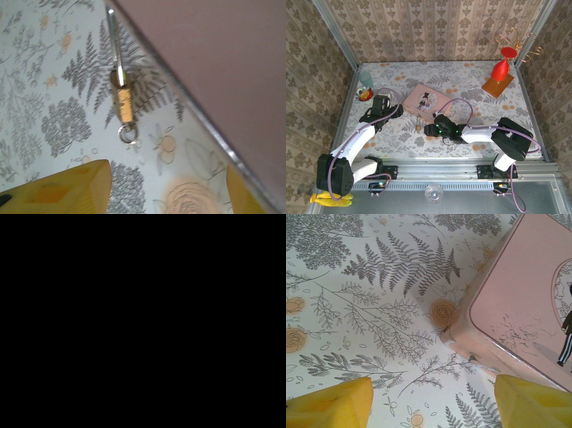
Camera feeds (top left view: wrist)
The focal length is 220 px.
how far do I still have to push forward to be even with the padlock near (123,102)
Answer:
6.1 cm along the approach axis.
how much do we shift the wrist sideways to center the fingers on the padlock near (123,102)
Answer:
Looks like 3.0 cm left.
